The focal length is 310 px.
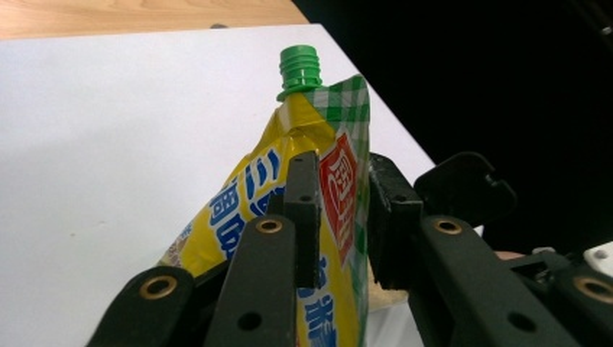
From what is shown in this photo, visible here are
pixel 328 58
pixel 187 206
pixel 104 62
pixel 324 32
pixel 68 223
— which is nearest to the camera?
pixel 68 223

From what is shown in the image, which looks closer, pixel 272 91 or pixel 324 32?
pixel 272 91

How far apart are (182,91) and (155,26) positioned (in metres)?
0.12

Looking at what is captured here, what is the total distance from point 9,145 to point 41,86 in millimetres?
58

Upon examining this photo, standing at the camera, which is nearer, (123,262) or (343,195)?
(343,195)

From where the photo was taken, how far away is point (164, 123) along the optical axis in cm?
29.0

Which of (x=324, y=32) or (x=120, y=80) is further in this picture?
(x=324, y=32)

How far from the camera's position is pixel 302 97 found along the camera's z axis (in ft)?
0.36

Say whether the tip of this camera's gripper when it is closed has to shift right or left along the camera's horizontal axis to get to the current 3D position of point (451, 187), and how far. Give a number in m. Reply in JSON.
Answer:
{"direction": "right", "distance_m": 0.127}

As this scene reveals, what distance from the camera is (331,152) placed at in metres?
0.10

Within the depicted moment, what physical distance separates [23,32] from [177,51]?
127mm

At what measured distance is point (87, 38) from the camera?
0.29 meters

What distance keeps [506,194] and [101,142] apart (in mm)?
343

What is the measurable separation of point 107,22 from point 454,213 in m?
0.41

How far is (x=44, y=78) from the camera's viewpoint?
0.24 m

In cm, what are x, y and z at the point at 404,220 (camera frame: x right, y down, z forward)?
(2.4, 1.2, 7.8)

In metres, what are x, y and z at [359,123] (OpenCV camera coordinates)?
(0.017, -0.016, 0.102)

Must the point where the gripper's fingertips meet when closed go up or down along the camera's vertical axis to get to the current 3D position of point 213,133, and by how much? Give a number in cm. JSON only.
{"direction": "up", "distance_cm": 4.3}

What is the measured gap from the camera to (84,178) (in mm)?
226

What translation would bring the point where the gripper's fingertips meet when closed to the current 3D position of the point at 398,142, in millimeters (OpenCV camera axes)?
(150, -57, 436)

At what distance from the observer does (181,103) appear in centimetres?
31.3

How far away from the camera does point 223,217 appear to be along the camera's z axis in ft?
0.46

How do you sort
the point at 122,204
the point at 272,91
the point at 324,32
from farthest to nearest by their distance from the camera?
the point at 324,32 → the point at 272,91 → the point at 122,204

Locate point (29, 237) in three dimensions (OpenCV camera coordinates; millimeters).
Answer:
(-171, 40, 192)

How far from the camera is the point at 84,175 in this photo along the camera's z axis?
22.7cm

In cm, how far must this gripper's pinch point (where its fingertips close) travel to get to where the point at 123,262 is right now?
18.1
